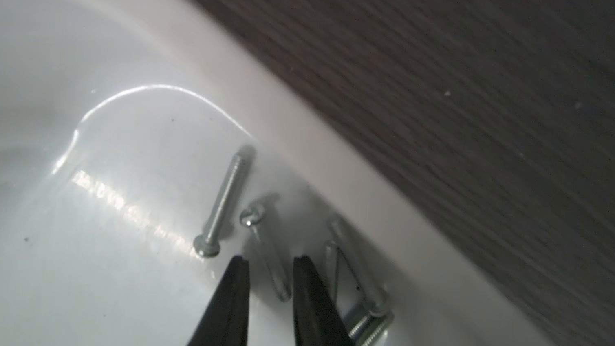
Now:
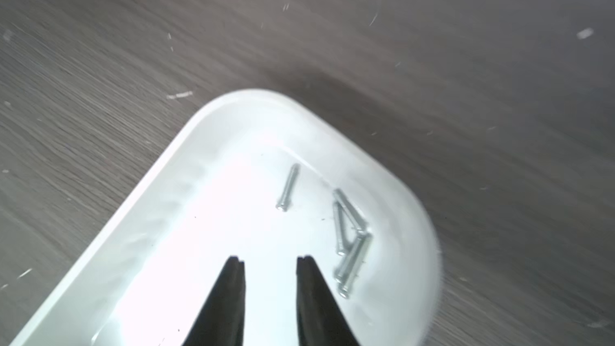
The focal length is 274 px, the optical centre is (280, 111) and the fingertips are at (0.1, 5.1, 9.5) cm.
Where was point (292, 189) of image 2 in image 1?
[234, 206]
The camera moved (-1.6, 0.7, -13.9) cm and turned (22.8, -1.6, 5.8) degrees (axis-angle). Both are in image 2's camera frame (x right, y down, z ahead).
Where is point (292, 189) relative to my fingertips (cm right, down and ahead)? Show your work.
In image 1: (234, 206)
Lens distortion: small
Without the rotation = (234, 206) rotated by (-22.8, 1.6, -5.8) degrees = (249, 362)
Shift in y = 362 - 189 = 173 px
Pixels from centre = 362 - 111 = 251 px
Depth = (focal length · move down - pixels from centre · move ahead) / shift = (274 · 0.7 - 251 · (-13.9)) / 173 = (191.8 - (-3488.9)) / 173 = 3680.7 / 173 = 21.3 cm
Right of the camera ≈ 0.9 cm
Down from the camera ≈ 5.6 cm
From the fingertips = (right, down, depth) - fingertips = (0.9, 5.6, 21.3) - (0.1, 5.1, 9.5) = (0.8, 0.5, 11.8) cm
Between the fingers? no
